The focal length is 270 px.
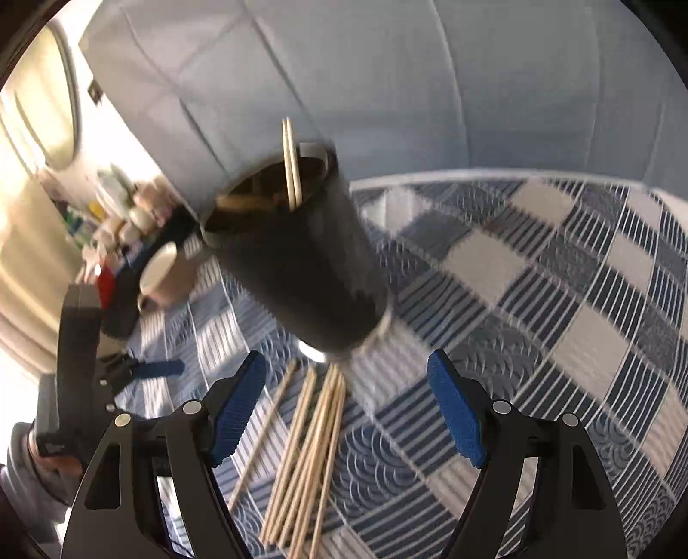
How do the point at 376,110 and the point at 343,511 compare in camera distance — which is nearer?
the point at 343,511

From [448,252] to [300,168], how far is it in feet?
0.619

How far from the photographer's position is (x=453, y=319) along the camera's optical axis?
23.8 cm

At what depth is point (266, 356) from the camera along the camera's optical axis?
0.289 meters

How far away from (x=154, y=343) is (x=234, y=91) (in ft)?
1.465

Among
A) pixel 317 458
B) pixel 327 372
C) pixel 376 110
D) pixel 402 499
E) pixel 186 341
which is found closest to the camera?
pixel 402 499

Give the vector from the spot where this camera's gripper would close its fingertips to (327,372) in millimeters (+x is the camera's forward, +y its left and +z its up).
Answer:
(122, 17, -49)

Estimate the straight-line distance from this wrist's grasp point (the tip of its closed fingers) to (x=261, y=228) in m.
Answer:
0.080

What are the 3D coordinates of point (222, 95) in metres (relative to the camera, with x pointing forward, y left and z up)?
(0.303, 0.188, 0.298)

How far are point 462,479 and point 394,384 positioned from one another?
0.108 metres

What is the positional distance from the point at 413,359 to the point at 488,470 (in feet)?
0.637

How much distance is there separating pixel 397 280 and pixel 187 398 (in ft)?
1.026

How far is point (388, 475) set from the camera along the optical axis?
17.5 centimetres

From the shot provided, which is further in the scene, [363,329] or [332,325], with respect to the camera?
[363,329]

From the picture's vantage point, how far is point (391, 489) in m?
0.166

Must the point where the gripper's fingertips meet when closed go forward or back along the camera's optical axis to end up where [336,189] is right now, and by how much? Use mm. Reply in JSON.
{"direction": "forward", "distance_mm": 20}

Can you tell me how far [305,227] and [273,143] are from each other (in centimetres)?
32.3

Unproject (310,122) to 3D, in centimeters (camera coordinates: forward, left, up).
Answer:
(33.5, 4.8, 23.9)

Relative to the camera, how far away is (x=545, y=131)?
9.25 inches

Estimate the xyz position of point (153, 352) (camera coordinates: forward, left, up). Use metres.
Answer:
(0.373, 0.337, -0.120)

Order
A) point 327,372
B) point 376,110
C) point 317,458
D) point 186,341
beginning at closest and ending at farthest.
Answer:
point 317,458
point 327,372
point 376,110
point 186,341

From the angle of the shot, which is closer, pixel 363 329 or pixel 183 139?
pixel 363 329

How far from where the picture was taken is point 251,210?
8.66 inches

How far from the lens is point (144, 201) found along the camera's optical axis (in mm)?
475

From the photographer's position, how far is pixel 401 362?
233mm

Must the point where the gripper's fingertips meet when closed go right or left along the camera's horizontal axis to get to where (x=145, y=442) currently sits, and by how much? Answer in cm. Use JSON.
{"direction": "left", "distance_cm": 5.7}

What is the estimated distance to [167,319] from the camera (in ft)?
1.329
